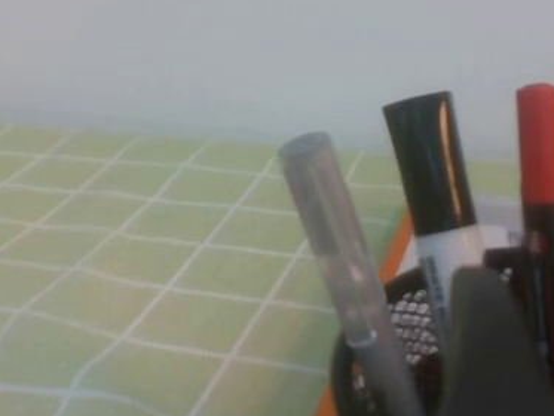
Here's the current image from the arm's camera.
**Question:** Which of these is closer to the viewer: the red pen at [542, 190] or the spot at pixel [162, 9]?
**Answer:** I'd say the red pen at [542, 190].

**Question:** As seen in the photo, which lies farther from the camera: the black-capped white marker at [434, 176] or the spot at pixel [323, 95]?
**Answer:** Looks like the spot at pixel [323, 95].

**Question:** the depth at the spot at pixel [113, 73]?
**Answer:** It's 56.9 centimetres away.

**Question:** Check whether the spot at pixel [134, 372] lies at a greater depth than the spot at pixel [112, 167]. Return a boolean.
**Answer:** false

